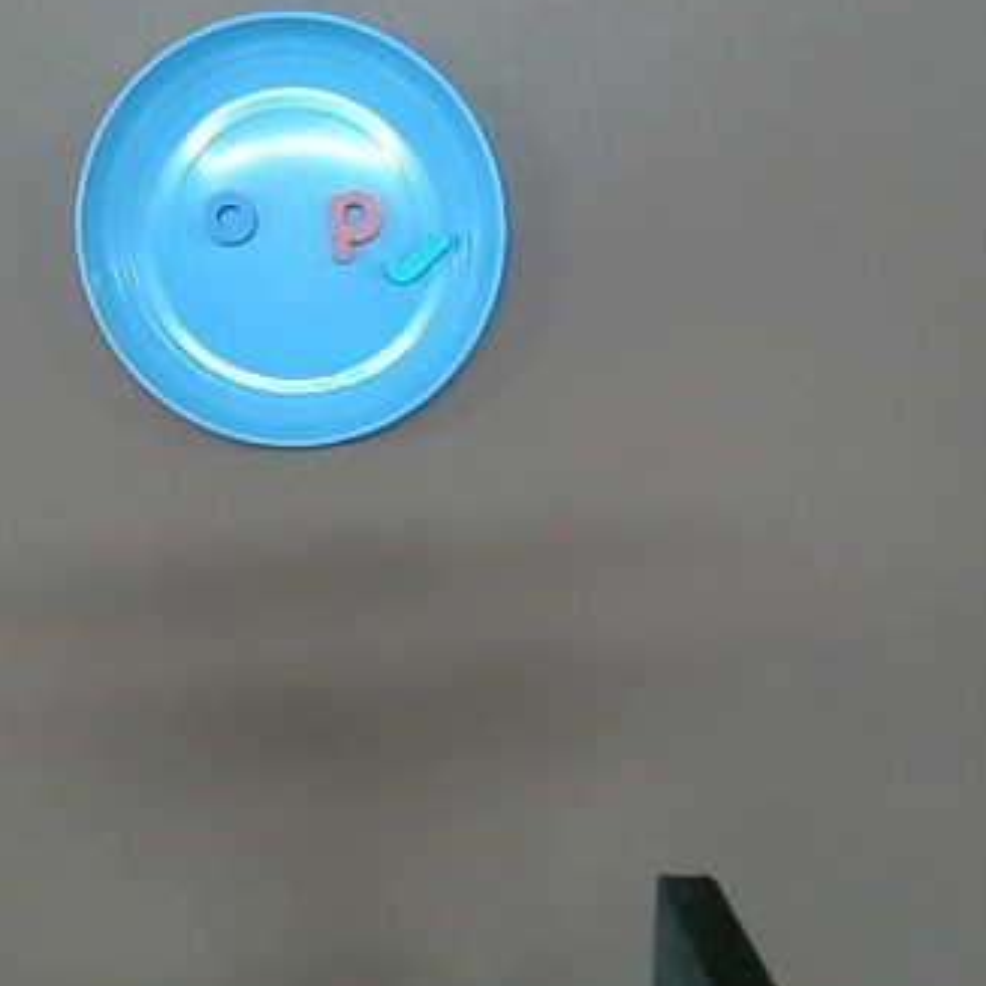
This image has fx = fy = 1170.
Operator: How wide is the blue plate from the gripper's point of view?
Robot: 198 millimeters
